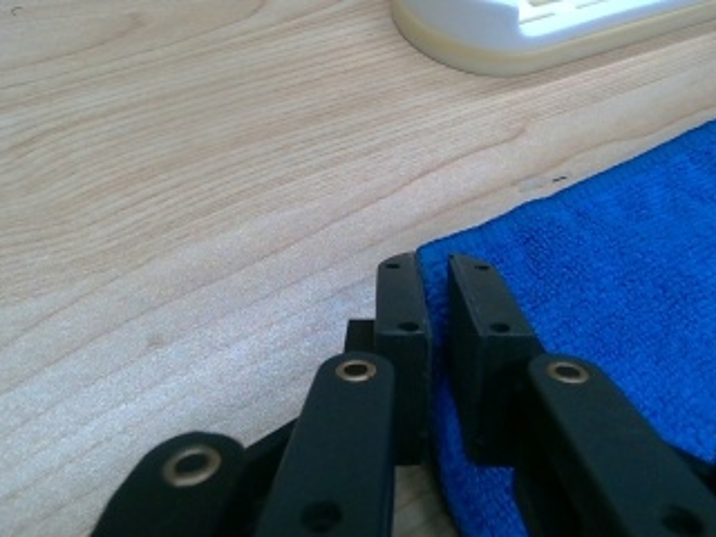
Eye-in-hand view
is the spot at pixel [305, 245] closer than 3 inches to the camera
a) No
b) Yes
a) No
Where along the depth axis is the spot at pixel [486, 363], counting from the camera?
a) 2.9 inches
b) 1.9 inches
a) 2.9 inches
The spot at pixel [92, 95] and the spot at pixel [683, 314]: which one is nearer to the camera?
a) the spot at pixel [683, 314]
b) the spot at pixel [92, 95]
a) the spot at pixel [683, 314]
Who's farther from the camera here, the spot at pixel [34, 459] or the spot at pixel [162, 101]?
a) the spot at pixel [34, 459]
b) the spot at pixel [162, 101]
b) the spot at pixel [162, 101]
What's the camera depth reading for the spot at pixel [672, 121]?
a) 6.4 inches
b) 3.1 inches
a) 6.4 inches
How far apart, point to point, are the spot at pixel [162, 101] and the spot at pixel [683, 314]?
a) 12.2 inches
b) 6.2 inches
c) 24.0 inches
b) 6.2 inches
